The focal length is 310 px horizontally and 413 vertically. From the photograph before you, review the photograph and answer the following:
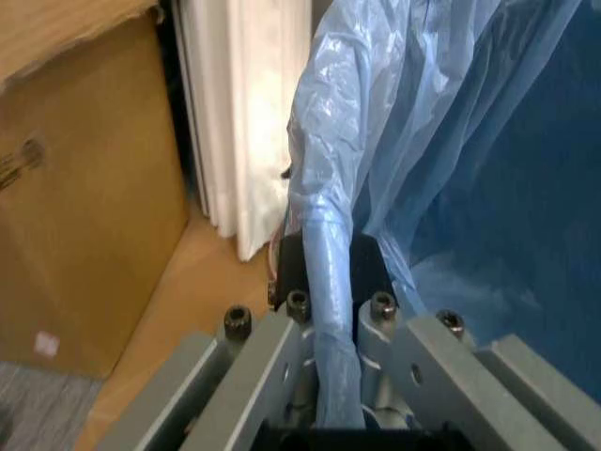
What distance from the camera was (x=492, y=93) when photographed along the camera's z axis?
0.182 metres

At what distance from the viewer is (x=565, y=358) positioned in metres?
0.205

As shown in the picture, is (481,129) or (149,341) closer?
(481,129)

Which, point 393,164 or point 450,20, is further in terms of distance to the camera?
point 393,164

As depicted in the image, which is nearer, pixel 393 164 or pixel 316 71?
pixel 316 71

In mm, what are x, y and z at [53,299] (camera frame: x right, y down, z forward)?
(-332, 74, 408)

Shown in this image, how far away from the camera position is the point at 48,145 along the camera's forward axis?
353 millimetres

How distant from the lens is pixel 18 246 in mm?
357

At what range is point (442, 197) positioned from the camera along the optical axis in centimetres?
23.1

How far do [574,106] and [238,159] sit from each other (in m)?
0.470

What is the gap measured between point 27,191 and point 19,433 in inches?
12.95

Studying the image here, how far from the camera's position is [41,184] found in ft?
1.157

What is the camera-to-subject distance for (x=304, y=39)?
0.526 meters

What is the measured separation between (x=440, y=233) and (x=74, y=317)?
0.479 metres

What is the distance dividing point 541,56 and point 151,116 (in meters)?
0.533

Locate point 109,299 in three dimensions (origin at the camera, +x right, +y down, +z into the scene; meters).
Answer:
(-0.305, 0.087, 0.485)

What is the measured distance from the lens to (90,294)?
0.447m

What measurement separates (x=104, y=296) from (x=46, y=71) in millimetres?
253

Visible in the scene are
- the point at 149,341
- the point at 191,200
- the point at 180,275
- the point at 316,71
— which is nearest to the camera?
the point at 316,71

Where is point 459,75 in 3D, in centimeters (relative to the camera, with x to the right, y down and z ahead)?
(8.6, -6.1, 16.4)

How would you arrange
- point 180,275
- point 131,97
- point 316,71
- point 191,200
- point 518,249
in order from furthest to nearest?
point 191,200, point 180,275, point 131,97, point 518,249, point 316,71

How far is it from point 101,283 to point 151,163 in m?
0.172

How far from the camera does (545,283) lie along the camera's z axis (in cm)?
21.4
